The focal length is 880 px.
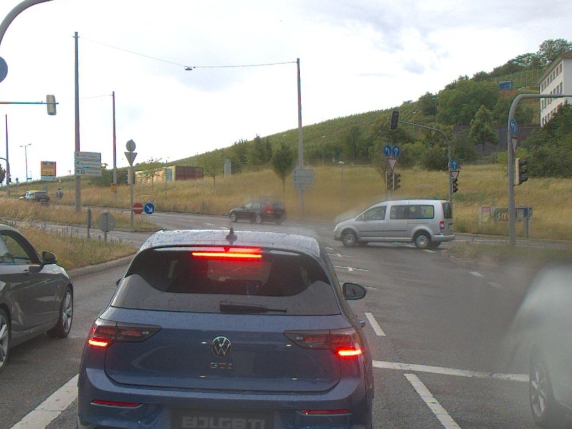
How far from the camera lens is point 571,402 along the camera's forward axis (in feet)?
21.8

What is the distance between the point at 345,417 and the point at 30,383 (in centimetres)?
413

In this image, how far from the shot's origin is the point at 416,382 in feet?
28.7

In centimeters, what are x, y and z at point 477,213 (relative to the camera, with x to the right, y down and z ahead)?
(1225, -3, 5705)

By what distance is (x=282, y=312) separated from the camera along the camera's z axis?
4.67 meters

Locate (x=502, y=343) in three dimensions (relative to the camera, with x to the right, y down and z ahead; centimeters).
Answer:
(295, 167, 1219)

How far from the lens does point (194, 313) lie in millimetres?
4674

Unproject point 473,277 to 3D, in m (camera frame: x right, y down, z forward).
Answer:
(4.87, 1.57, 23.25)

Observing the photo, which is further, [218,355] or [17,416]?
[17,416]

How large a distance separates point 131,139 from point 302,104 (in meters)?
23.4

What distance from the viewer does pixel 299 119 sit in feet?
223

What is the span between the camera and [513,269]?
2530 centimetres

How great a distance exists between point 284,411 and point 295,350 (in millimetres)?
311

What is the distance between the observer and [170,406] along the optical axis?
468cm

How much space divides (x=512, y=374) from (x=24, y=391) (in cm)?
510

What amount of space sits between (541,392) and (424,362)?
113 inches

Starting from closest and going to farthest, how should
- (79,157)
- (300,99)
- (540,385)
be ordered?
(540,385)
(79,157)
(300,99)

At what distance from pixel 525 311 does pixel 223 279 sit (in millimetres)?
12712

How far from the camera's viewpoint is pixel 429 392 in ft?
27.3

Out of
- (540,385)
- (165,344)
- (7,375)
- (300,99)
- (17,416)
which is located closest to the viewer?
(165,344)

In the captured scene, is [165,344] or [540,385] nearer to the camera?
[165,344]

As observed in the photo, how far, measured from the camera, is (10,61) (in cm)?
1765

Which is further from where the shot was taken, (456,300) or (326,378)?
(456,300)
